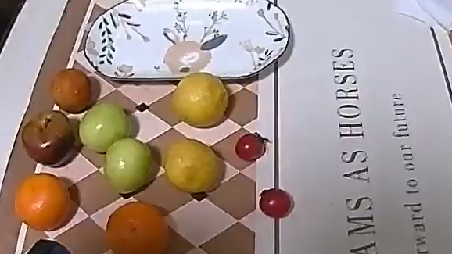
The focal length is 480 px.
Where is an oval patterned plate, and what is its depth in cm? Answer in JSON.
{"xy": [158, 38], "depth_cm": 64.9}
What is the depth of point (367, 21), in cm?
67.8
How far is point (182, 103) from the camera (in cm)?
53.3
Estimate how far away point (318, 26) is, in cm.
66.8
